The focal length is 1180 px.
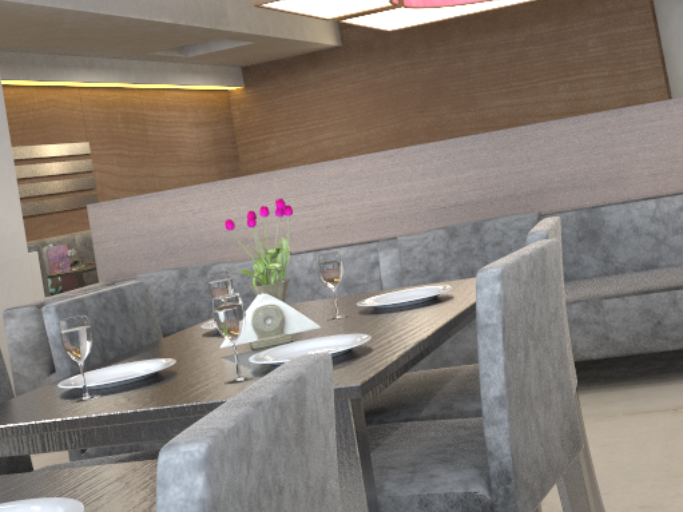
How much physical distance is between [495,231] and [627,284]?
0.67 meters

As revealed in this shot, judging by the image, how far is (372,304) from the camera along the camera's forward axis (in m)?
2.67

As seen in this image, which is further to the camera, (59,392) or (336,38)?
(336,38)

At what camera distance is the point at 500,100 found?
11.0 metres

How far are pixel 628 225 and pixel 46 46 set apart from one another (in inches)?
191

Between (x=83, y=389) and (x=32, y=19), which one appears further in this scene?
(x=32, y=19)

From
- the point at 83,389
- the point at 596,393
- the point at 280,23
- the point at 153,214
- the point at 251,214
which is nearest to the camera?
the point at 83,389

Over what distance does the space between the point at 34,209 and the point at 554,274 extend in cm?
698

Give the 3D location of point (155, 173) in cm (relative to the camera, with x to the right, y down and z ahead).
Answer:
(-161, -72, 1030)

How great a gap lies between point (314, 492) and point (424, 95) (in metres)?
10.3

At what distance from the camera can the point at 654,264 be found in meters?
4.79

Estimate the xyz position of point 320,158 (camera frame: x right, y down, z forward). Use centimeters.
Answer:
(-21, -97, 1167)

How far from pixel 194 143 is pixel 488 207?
6.27 meters

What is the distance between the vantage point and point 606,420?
12.9 feet

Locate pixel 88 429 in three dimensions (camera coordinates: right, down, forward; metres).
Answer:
(-0.40, 0.27, 1.95)

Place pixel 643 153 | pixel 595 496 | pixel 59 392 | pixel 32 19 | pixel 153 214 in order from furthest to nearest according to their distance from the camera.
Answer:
pixel 32 19
pixel 153 214
pixel 643 153
pixel 595 496
pixel 59 392

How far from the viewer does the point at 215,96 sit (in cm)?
1163

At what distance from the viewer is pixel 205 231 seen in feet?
18.6

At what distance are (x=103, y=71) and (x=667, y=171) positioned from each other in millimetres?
5590

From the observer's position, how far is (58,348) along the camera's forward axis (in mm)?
2726

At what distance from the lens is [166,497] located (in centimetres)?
91

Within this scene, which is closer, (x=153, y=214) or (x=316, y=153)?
(x=153, y=214)

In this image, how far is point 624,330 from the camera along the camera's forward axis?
13.9 feet
